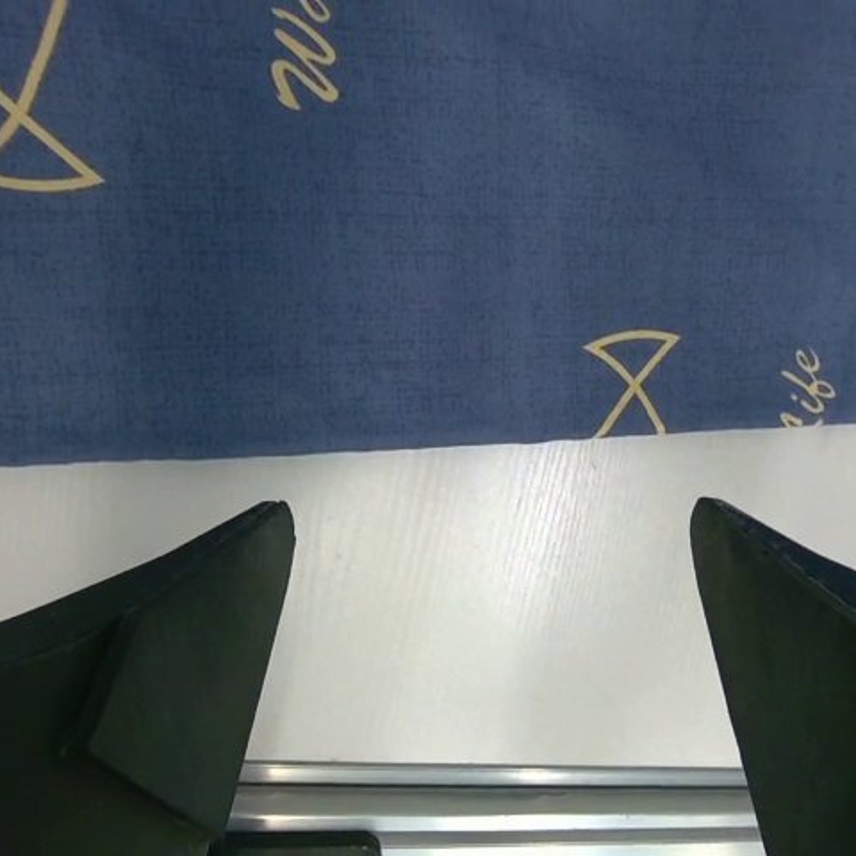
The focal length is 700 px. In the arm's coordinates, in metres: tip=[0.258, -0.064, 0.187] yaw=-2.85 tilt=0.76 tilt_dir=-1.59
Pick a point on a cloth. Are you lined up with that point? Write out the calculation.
Cloth: pixel (216, 230)
Going straight down, the gripper lands at: (391, 418)
Offset right in the picture ~ -0.068 m
Offset up in the picture ~ 0.079 m
Picture right, in the arm's axes = (cos(yaw), sin(yaw)) = (cos(-2.85), sin(-2.85)) = (-0.958, -0.287)
Picture up, in the arm's axes = (-sin(yaw), cos(yaw)) = (0.287, -0.958)
Move = offset right * picture right + offset up * picture up = -0.068 * (-0.958, -0.287) + 0.079 * (0.287, -0.958) = (0.088, -0.056) m
New position = tip + move = (0.258, -0.064) + (0.088, -0.056) = (0.346, -0.120) m
Length of the move = sqrt(0.088**2 + (-0.056)**2) = 0.104 m
Lined up (within 0.02 m)? 0.104 >= 0.02, so no
